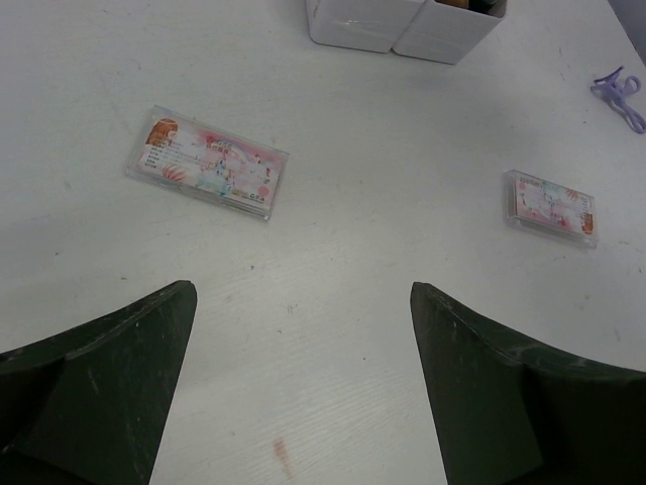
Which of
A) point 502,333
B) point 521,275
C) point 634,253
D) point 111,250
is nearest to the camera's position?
point 502,333

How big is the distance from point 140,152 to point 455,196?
0.297m

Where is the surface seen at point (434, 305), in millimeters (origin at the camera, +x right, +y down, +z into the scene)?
(37, 18, 122)

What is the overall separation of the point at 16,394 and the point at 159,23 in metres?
0.378

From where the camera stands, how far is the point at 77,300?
10.81 inches

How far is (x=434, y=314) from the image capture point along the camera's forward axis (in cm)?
12.2

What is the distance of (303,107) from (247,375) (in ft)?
0.805

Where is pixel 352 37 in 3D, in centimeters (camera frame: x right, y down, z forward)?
(3.8, -21.1, 39.9)

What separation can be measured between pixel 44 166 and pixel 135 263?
9.9cm

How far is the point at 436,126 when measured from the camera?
423 mm

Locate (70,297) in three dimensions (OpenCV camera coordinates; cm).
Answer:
(-17.1, 3.6, 27.4)

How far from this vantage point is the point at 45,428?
70mm

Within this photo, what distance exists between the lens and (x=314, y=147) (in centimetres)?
36.9

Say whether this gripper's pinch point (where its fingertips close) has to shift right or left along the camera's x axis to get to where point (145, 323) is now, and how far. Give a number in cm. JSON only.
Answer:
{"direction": "left", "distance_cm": 4.2}

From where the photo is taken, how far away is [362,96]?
1.322 feet

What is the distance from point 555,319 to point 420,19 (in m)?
0.331

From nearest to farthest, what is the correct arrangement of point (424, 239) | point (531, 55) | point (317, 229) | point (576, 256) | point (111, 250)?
point (111, 250), point (317, 229), point (424, 239), point (576, 256), point (531, 55)

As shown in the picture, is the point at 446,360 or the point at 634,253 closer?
the point at 446,360

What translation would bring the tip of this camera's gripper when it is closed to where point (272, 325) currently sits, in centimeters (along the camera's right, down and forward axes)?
(-2.9, 4.6, 16.3)

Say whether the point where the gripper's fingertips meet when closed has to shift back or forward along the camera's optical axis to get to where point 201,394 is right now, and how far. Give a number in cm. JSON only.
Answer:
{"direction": "forward", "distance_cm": 13.4}

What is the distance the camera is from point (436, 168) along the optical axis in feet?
1.338

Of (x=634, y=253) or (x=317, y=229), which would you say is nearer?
(x=317, y=229)

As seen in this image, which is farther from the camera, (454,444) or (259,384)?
(259,384)

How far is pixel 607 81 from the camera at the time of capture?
0.516 meters

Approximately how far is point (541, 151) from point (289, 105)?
1.010ft

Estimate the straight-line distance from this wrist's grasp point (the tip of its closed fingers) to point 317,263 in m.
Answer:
0.189

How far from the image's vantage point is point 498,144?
0.446m
